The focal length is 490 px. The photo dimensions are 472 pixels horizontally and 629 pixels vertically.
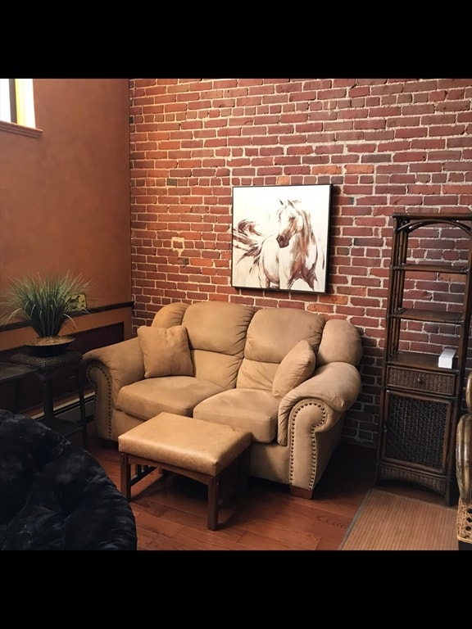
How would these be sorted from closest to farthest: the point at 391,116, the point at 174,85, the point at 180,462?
the point at 180,462, the point at 391,116, the point at 174,85

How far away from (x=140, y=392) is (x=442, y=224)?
2194 mm

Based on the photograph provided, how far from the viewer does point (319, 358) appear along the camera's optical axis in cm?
327

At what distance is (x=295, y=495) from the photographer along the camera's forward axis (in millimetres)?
2857

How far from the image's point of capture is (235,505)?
2.75 m

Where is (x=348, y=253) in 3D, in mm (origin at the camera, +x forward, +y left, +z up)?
(3426, -781, 423)

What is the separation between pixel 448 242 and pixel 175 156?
2.20 meters

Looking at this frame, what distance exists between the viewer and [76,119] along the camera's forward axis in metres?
3.63

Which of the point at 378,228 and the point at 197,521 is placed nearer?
the point at 197,521

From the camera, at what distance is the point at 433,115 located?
3.05 metres

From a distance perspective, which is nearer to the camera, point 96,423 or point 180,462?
point 180,462

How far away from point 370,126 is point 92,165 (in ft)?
6.83

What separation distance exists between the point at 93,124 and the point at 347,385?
2721 millimetres

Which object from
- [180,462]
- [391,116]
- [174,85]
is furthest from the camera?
[174,85]

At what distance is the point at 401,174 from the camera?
10.5ft

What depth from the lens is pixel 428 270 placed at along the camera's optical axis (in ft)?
8.75

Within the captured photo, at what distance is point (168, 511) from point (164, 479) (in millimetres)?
358

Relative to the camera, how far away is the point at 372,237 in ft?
11.0

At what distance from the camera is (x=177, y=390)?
3.27 meters

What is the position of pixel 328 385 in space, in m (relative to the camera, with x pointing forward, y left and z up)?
(2.76, -0.51, -0.40)

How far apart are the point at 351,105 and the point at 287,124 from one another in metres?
0.47

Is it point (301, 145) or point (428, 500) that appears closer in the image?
point (428, 500)

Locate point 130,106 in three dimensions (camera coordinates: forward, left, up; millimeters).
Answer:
(4145, 883, 1748)
